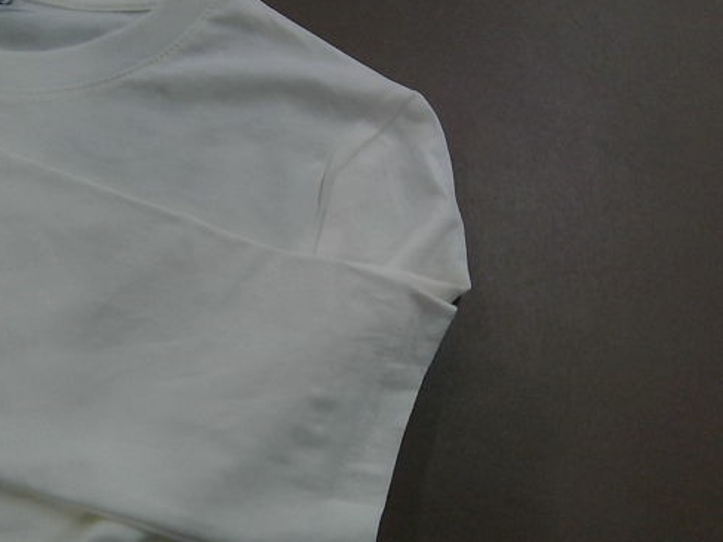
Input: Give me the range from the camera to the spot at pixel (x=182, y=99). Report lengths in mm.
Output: 335
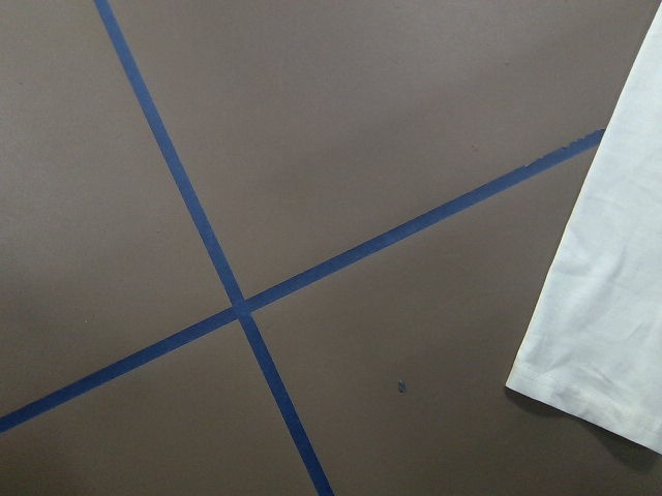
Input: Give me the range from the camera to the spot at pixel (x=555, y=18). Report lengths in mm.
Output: 363
